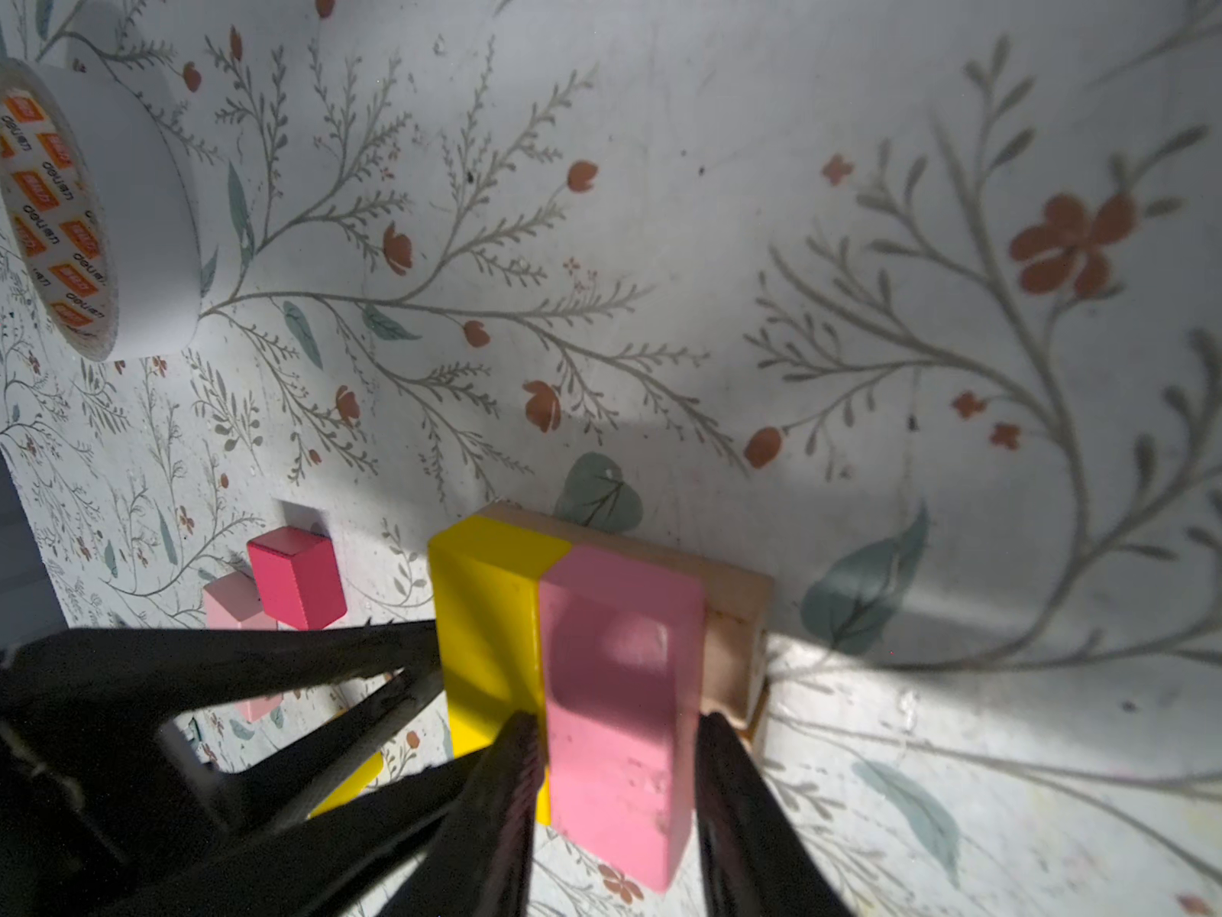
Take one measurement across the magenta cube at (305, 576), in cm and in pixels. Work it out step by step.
Physical span ~ 3.1 cm
Edge pixels: (258, 589), (337, 568)
Apparent span = sqrt((337 - 258)**2 + (589 - 568)**2) = 82 px
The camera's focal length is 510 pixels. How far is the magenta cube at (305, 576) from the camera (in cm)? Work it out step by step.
Distance = focal length * physical span / apparent span = 510 * 3.1 / 82 = 19.3 cm
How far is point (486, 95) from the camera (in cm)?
10.8
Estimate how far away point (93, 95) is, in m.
0.165
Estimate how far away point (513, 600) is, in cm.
10.1
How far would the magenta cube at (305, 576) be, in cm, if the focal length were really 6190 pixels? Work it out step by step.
Distance = focal length * physical span / apparent span = 6190 * 3.1 / 82 = 234.0 cm
